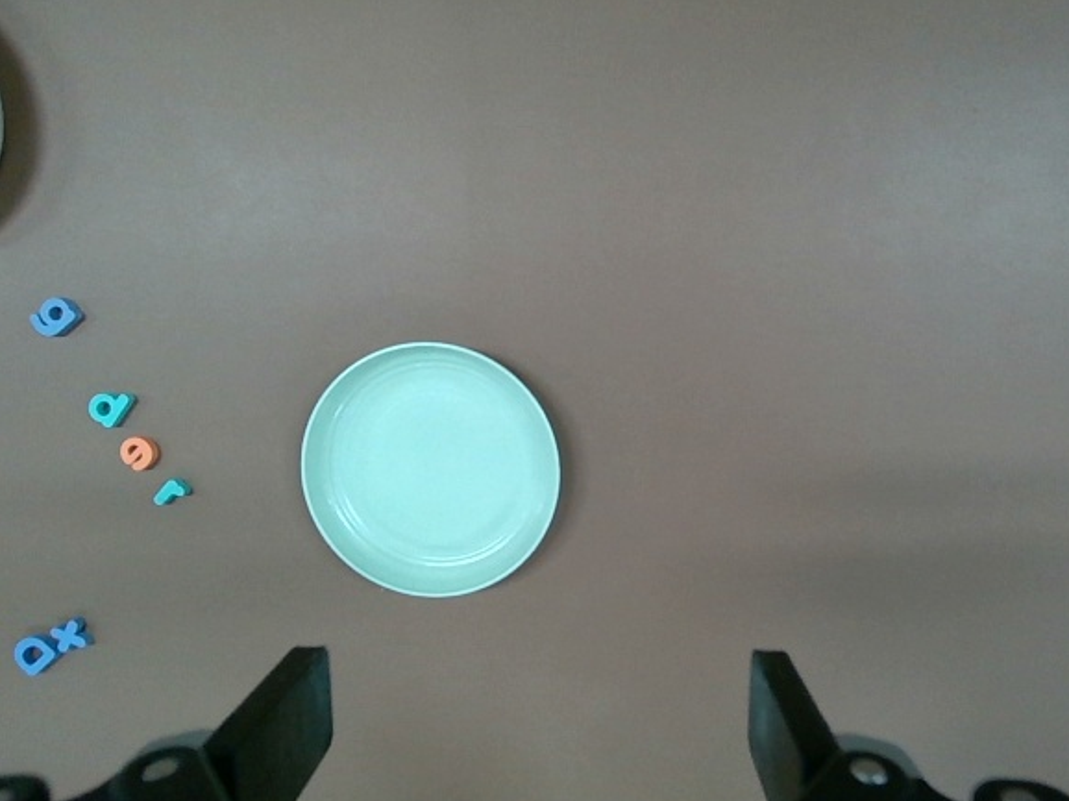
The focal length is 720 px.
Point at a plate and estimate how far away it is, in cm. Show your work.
Position in the image: (431, 467)
Edge pixels: (302, 469), (559, 469)
Size in pixels = 559 − 302 = 257 px
Real size ≈ 19.8 cm
Distance from the camera = focal length × real size / size in pixels = 720 × 19.8 / 257 = 55.5 cm
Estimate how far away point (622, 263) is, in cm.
54.4
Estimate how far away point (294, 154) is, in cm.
53.7
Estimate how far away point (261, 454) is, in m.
0.572
